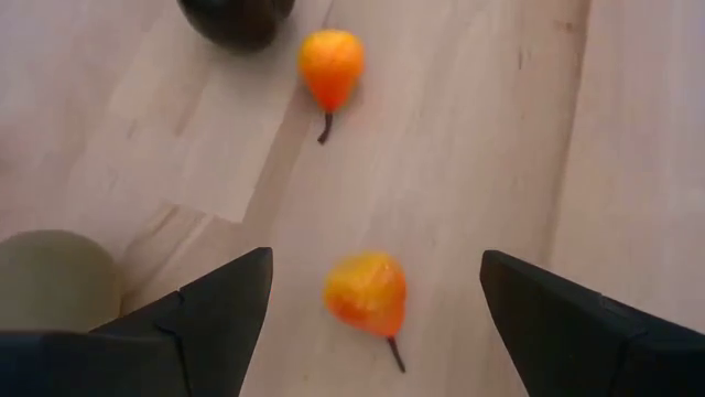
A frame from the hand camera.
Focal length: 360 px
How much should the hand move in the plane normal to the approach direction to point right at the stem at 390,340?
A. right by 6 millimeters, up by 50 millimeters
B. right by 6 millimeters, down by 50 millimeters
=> B. right by 6 millimeters, down by 50 millimeters
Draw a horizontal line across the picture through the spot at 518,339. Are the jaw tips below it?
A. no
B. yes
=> A. no
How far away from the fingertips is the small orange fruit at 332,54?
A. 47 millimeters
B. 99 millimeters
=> B. 99 millimeters
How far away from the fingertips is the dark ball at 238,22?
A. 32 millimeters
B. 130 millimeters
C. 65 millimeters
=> B. 130 millimeters
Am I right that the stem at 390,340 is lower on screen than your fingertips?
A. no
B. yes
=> B. yes
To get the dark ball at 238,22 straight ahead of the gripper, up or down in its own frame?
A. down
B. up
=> B. up
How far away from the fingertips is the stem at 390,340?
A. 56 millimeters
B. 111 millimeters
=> A. 56 millimeters
